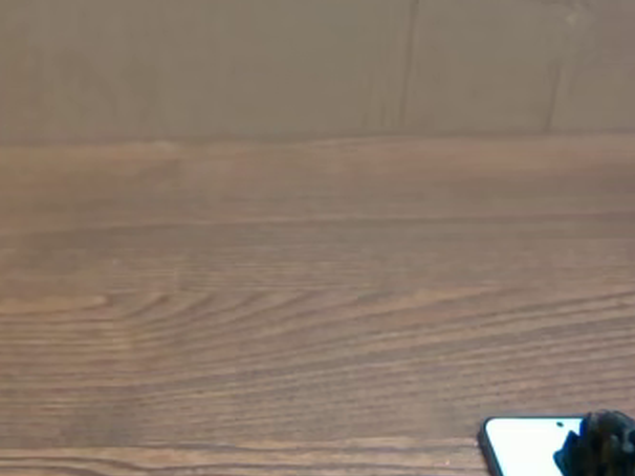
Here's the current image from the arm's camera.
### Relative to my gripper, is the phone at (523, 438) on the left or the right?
Right.

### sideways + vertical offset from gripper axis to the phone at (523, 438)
13.7 centimeters right; 14.8 centimeters down.

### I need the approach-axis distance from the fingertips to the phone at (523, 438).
15.0 centimeters.

